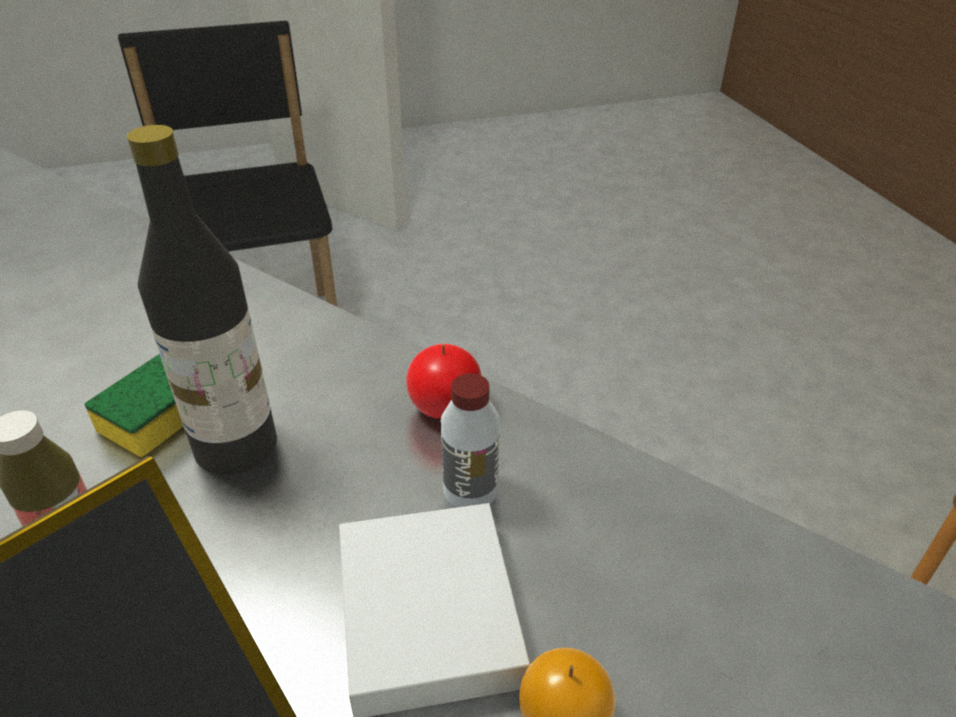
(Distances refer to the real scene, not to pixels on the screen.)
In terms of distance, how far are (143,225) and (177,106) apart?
1167 mm

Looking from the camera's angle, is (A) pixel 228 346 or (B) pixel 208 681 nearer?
(B) pixel 208 681

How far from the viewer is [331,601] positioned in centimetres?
58.3

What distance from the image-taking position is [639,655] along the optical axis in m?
0.550

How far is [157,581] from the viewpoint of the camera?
42.6 cm

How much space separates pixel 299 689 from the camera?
52.9 centimetres

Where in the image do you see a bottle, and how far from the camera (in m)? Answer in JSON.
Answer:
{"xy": [470, 443], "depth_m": 0.602}

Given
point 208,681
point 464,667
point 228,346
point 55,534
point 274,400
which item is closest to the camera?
point 55,534

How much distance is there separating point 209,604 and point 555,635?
0.823 ft

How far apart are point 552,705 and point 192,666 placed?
0.215 m

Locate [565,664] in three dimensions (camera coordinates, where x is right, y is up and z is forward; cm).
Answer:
(5.5, -19.4, 48.4)

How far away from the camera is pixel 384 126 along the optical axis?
8.500 feet

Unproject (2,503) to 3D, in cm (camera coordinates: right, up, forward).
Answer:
(-40.8, -12.4, 65.6)

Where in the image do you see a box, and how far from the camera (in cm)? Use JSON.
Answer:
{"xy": [428, 611], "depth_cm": 54.1}

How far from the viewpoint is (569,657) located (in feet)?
1.606

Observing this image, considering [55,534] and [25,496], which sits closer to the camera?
[55,534]

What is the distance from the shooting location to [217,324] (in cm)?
58.9

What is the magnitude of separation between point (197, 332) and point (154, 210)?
9.6 cm

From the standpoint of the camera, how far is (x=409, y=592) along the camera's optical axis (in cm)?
55.3
